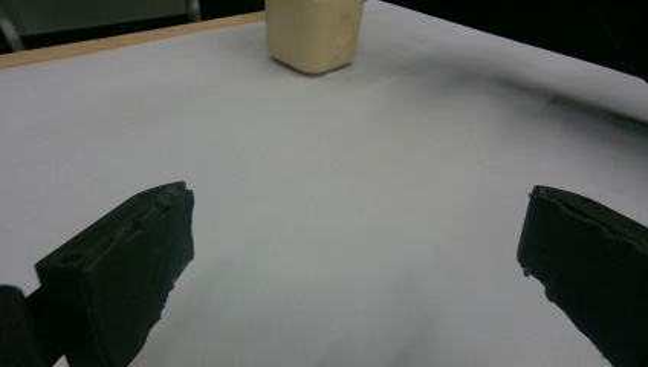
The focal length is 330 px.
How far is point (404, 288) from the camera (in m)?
0.173
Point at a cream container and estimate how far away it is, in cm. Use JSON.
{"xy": [314, 35], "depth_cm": 32.1}
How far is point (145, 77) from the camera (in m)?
0.319
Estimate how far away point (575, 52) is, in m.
0.527
